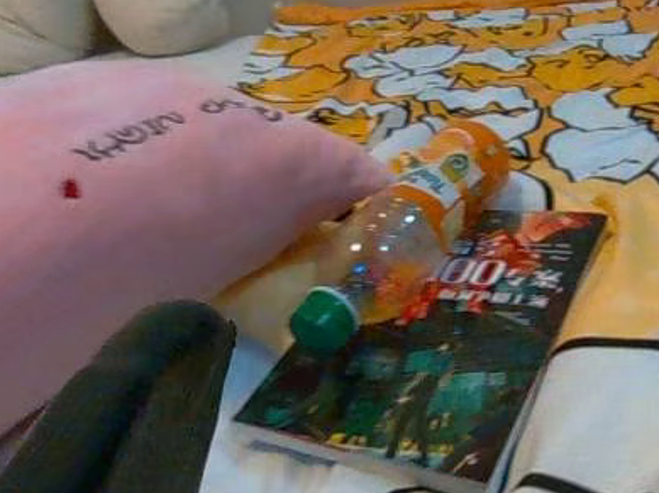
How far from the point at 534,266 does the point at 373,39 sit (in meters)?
0.786

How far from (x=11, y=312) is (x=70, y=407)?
9.93 inches

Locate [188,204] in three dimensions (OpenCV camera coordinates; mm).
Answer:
(-67, -20, 344)

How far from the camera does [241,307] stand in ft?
1.342

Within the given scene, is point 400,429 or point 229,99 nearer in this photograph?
point 400,429

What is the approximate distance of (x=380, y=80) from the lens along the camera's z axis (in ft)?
2.902

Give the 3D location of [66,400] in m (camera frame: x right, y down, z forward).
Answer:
(-0.027, 0.016, 0.073)

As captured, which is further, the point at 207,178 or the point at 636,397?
the point at 207,178

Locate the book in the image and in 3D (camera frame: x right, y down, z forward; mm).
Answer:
(434, 365), at (50, 57, 325)

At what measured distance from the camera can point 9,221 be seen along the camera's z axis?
0.998 ft

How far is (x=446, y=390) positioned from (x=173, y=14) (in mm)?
986

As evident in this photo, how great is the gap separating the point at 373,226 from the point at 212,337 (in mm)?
278

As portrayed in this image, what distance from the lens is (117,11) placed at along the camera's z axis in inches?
45.82

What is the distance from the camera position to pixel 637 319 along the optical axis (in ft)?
0.973

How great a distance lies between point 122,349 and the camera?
0.083m

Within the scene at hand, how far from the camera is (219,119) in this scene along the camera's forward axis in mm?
368

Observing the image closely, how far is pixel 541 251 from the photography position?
0.377 meters

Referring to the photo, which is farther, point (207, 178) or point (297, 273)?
point (297, 273)
